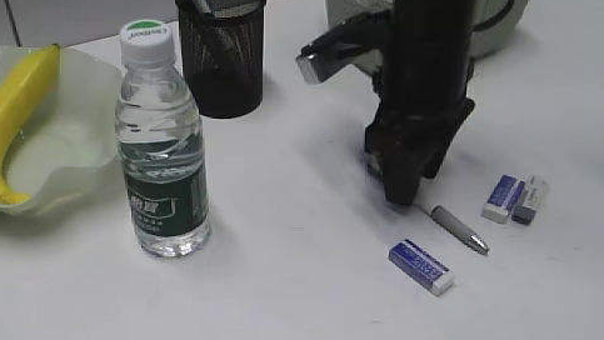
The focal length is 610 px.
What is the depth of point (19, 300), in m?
0.45
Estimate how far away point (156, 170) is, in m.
0.41
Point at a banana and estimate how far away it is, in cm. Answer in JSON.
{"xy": [9, 108], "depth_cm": 53.4}
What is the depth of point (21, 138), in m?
0.56
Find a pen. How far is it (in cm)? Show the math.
Position in the image: (437, 214)
Edges: (432, 208), (487, 252)
Apparent size = sqrt((487 - 432)^2 + (252 - 208)^2) = 70 px
True size ≈ 5.6 cm
Distance from the camera = focal length * true size / apparent size = 610 * 5.6 / 70 = 48.8 cm
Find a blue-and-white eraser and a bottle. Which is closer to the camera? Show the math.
Blue-and-white eraser: pixel (407, 255), depth ≈ 46.7 cm
Bottle: pixel (159, 130), depth ≈ 39.5 cm
Comparison: 39.5 < 46.7
Answer: bottle
